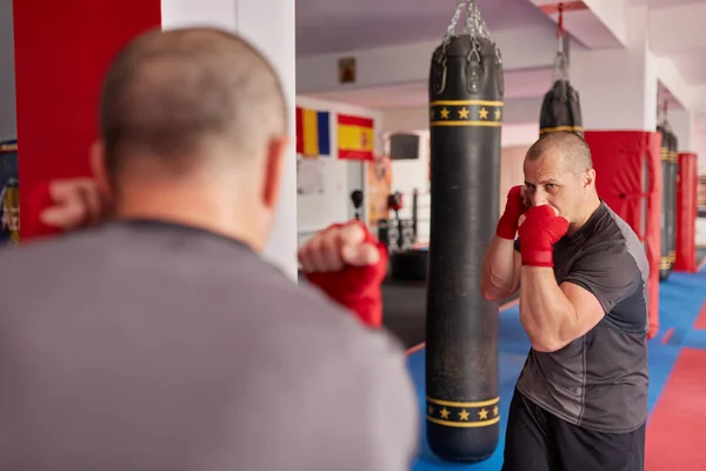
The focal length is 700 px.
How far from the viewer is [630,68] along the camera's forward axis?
6.33 meters

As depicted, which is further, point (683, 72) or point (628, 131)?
point (683, 72)

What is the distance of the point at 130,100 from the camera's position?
2.44 feet

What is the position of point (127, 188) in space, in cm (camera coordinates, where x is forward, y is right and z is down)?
(76, -25, -5)

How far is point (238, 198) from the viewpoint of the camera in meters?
0.77

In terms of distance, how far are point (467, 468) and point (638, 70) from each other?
14.2ft

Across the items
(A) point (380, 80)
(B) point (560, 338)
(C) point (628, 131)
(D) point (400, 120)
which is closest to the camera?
(B) point (560, 338)

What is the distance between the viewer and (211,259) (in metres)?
0.71

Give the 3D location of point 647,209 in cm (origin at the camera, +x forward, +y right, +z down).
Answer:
(591, 249, -22)

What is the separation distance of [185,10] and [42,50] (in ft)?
1.47

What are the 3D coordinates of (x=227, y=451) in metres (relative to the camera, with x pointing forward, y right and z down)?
(0.64, -0.11, 0.20)

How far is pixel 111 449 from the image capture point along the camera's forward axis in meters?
0.64

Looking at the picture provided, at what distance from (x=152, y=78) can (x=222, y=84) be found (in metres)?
0.07

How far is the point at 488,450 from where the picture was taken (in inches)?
139

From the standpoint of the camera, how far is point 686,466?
11.6ft

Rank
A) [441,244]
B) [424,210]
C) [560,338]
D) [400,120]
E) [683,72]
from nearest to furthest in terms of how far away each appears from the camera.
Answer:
[560,338] < [441,244] < [683,72] < [400,120] < [424,210]

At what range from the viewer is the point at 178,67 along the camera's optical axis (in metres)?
0.74

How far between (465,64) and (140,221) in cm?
278

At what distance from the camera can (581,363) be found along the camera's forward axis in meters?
2.14

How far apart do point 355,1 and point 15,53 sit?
430 centimetres

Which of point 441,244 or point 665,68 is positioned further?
point 665,68

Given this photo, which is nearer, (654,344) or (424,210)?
(654,344)

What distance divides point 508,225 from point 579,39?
4.22 m
